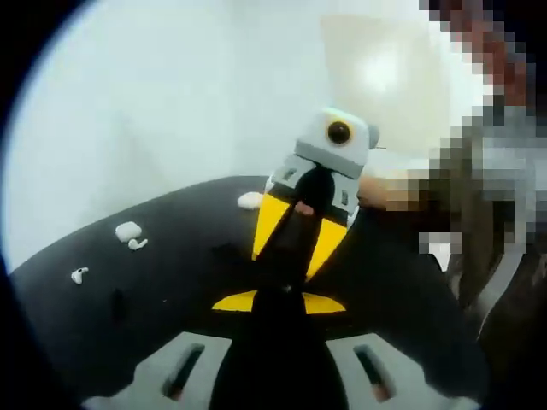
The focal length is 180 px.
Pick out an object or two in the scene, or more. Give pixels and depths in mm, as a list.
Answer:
- white charging case (128, 231): 210 mm
- white wall (171, 102): 482 mm
- earphone (138, 244): 193 mm
- black table (171, 290): 128 mm

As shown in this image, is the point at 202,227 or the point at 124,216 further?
the point at 124,216

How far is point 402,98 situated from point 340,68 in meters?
0.306

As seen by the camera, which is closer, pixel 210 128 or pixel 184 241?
pixel 184 241

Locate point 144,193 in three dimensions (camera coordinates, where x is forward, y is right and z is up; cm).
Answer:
(47.0, -43.9, 5.2)

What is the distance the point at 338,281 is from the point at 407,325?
0.073m

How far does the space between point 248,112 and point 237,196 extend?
0.537 metres

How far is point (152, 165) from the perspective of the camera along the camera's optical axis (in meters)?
0.482

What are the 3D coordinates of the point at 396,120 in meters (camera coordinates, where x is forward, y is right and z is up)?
(0.597, 0.510, 0.386)

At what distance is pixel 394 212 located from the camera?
29.4 centimetres

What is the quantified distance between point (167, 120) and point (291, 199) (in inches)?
24.29

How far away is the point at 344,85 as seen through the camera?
60.9cm

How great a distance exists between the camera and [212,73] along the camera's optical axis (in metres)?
0.609

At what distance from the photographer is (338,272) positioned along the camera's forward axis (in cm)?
15.4

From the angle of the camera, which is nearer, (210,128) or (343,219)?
(343,219)

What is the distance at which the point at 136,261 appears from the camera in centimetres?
16.1

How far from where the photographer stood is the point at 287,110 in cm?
71.8

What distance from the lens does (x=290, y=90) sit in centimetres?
67.7
